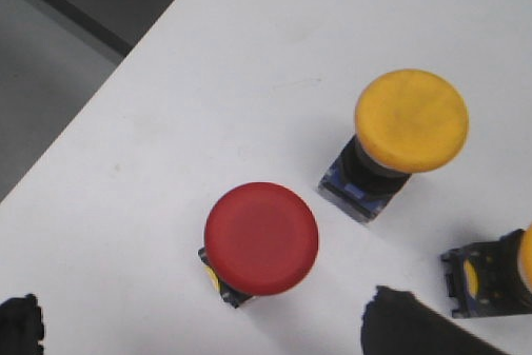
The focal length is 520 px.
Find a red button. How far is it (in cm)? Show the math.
Location: (260, 235)
Edge pixels: (204, 238), (317, 238)
Apparent size = 317 - 204 = 113 px
Actual size ≈ 3.8 cm
Depth = focal length * actual size / apparent size = 520 * 3.8 / 113 = 17.5 cm
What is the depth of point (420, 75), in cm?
18.4
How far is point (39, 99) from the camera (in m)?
1.097
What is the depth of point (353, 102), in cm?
26.3
